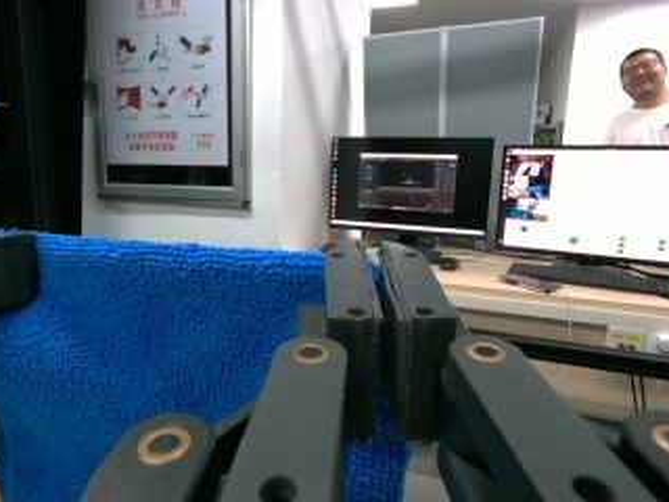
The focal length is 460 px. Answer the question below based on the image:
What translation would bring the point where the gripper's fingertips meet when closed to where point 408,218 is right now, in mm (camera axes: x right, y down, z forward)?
(274, -129, 1615)

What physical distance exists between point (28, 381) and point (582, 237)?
158.9cm

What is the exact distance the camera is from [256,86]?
1.404 meters

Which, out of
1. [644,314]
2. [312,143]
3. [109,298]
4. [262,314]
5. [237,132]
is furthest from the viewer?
[312,143]

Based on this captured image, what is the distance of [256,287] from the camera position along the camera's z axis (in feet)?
0.426

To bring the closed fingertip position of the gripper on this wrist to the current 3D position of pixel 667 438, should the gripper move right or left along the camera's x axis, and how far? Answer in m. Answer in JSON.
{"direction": "right", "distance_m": 0.032}

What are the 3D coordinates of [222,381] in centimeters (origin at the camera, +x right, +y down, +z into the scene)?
(-3.6, 4.2, 14.5)

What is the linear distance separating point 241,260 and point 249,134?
136.0 cm

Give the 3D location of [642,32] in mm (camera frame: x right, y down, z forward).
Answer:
(2131, -1511, 3136)

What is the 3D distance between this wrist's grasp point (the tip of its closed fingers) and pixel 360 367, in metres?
0.037

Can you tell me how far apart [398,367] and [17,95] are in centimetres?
162.3

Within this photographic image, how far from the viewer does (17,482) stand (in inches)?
6.36

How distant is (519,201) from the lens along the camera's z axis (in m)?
1.537

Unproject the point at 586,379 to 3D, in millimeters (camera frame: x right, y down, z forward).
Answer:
(667, 341, 1203)

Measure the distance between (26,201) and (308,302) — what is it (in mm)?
1576

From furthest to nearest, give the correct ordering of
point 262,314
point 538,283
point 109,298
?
point 538,283
point 109,298
point 262,314

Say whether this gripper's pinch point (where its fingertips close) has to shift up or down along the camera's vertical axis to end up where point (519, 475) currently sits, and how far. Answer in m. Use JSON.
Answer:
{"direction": "down", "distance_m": 0.017}

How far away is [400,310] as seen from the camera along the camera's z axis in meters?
0.083

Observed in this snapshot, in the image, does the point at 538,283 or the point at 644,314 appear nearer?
the point at 644,314

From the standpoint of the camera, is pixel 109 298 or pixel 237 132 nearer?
pixel 109 298

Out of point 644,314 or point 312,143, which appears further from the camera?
point 312,143

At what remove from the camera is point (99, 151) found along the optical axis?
1629mm

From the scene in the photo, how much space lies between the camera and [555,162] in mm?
1461

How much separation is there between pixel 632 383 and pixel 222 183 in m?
1.286

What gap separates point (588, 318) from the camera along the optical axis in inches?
46.11

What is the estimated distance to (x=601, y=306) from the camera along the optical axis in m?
1.171

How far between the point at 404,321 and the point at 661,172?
158.4 cm
